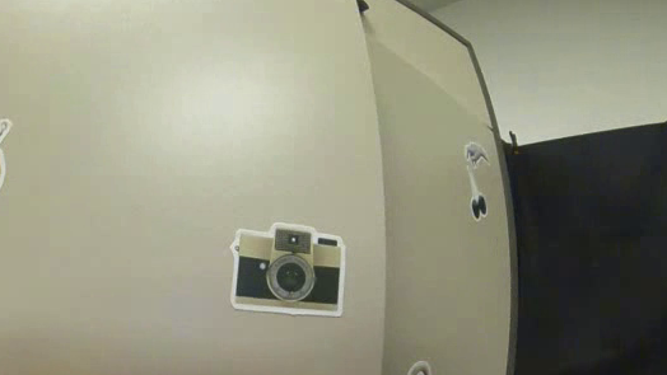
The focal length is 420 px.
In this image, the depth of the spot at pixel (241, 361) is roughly 13.8 cm.
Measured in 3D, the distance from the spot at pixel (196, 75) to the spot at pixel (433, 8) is 243.8 cm.
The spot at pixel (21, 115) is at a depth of 12.6 cm.
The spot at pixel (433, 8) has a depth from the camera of 219.0 cm.
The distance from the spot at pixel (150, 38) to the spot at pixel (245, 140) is 7.5 cm.
